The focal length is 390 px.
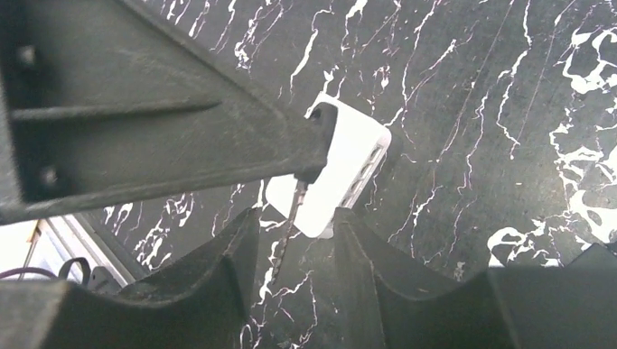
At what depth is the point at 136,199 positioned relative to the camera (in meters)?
0.10

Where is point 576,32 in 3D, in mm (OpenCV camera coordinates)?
(169, -90, 246)

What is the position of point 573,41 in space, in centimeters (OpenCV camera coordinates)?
(16.7, -8.4, 24.6)

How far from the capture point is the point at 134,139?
10.4 centimetres

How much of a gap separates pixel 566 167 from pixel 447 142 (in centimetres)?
7.4

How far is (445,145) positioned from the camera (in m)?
0.28

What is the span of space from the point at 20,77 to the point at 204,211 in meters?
0.33

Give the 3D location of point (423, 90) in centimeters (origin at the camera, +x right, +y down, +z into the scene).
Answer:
(8.7, -6.4, 29.8)

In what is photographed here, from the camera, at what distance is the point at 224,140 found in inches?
4.32

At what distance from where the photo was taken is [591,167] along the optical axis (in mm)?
230

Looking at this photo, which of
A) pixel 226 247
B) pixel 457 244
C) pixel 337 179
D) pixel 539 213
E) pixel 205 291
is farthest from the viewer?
pixel 337 179

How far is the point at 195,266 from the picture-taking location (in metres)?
0.09

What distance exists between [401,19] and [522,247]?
196mm

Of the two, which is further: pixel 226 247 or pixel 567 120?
pixel 567 120

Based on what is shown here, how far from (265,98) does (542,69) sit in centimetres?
22.1

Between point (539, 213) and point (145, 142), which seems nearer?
point (145, 142)

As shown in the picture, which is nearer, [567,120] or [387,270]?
[387,270]

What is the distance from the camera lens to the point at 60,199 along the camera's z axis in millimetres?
90

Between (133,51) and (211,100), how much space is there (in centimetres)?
2.4

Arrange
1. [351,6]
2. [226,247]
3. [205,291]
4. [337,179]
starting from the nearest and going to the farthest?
[205,291]
[226,247]
[337,179]
[351,6]

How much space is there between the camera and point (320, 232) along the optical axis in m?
0.30

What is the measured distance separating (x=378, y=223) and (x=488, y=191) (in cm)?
8.1

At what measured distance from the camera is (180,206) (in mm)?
441
